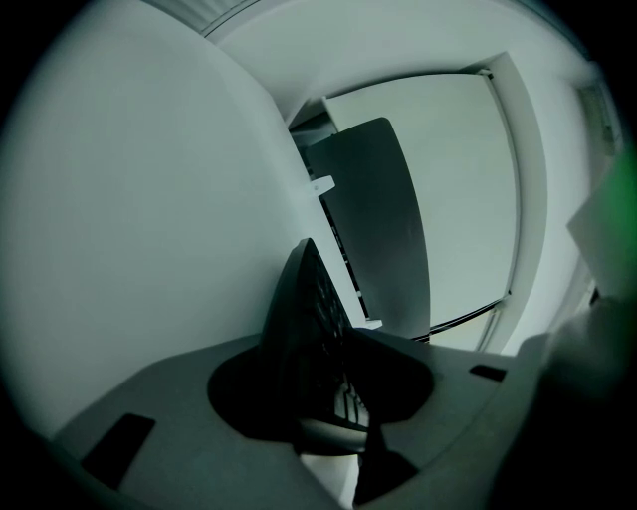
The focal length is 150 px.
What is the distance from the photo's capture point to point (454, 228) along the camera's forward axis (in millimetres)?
513

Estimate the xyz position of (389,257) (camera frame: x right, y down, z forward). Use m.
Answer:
(0.211, 0.007, 0.426)

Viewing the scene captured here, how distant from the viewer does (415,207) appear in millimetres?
353

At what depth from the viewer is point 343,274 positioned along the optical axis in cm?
42.8

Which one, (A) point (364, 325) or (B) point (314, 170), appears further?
(A) point (364, 325)

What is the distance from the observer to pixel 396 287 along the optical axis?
0.460m

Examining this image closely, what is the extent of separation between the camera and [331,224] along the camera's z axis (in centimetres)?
43.6

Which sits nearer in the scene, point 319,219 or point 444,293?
point 319,219

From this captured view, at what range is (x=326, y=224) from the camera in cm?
40.9

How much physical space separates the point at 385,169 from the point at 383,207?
0.098 meters

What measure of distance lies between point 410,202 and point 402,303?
1.118 feet

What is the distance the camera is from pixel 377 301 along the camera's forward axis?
49.7cm

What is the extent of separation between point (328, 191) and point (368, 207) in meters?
0.116

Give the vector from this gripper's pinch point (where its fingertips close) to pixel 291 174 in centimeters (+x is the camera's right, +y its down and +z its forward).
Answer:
(-6.3, -21.1, 16.1)

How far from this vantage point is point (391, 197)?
35.8 cm

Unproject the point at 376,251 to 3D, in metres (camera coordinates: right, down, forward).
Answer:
(0.170, -0.011, 0.427)

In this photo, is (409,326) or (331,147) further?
(409,326)

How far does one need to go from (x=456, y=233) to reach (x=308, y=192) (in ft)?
2.145

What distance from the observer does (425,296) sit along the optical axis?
0.450 meters

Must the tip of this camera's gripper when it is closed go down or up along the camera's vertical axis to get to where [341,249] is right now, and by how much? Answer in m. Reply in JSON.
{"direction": "up", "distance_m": 0.071}

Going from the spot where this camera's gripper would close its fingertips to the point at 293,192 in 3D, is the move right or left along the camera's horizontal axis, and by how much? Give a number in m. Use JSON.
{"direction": "left", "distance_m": 0.055}

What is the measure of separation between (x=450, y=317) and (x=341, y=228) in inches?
35.69

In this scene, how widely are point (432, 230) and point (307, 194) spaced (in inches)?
21.41

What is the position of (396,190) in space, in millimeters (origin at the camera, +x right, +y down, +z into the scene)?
(201, -168, 348)

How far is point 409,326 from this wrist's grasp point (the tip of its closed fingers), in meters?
0.588
